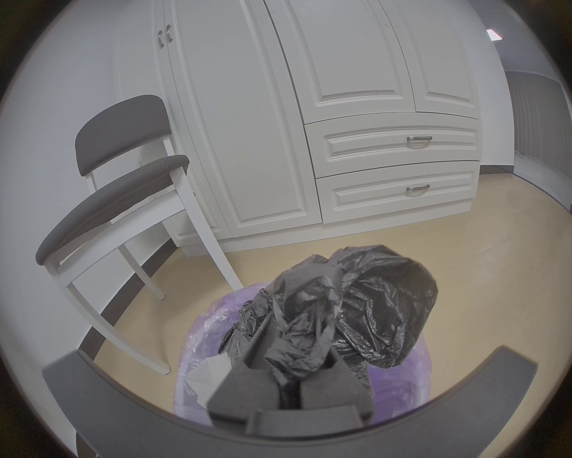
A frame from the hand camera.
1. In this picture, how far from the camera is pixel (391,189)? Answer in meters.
around 0.490 meters
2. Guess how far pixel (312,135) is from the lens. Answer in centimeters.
around 44.0 centimeters
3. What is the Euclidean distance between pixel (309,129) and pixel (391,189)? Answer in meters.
around 0.361 meters
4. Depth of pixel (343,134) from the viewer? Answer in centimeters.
around 42.4 centimeters
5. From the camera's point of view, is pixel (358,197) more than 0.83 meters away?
no
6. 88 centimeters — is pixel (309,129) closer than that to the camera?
yes
